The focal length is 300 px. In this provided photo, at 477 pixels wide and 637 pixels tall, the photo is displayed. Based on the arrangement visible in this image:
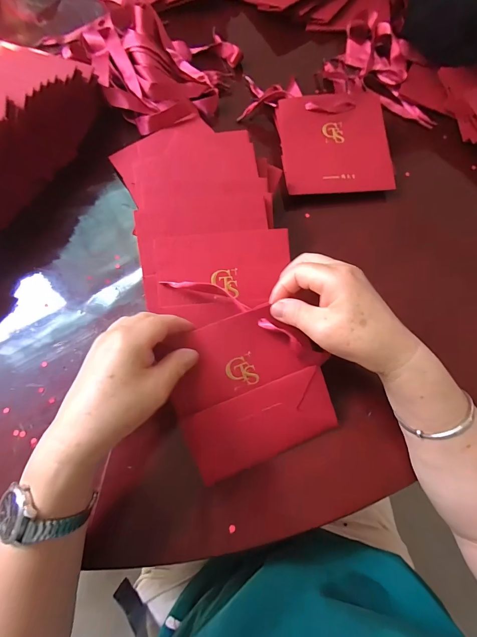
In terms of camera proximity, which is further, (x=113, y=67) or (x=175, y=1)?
(x=175, y=1)

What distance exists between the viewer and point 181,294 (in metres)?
0.309

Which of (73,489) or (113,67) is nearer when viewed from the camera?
(73,489)

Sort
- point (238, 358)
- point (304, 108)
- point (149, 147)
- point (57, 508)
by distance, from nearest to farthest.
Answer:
1. point (57, 508)
2. point (238, 358)
3. point (149, 147)
4. point (304, 108)

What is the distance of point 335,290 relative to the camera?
0.231 m

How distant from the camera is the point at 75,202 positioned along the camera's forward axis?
0.470 metres

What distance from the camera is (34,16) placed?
2.016ft

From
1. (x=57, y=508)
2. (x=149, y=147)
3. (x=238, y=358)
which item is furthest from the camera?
(x=149, y=147)

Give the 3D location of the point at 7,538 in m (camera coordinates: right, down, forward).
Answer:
(-0.140, 0.134, 0.184)

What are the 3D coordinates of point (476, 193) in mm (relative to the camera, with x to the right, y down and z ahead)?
(344, -181, 437)

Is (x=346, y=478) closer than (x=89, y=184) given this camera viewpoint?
Yes

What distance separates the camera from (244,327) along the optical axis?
0.275 metres

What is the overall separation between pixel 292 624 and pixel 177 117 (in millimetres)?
570

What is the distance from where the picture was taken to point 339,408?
301 millimetres

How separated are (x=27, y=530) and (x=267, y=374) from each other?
19.9 cm

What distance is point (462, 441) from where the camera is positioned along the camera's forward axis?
0.774 ft

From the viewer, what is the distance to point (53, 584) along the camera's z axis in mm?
210

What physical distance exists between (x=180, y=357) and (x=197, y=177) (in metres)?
0.202

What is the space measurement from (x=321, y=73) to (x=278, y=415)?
1.769 ft

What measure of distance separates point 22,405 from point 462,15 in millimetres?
734

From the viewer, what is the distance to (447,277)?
0.484m

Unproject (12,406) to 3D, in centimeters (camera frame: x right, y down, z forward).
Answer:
(-22.7, 8.9, 30.4)

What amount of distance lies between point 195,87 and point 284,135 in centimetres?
16.9
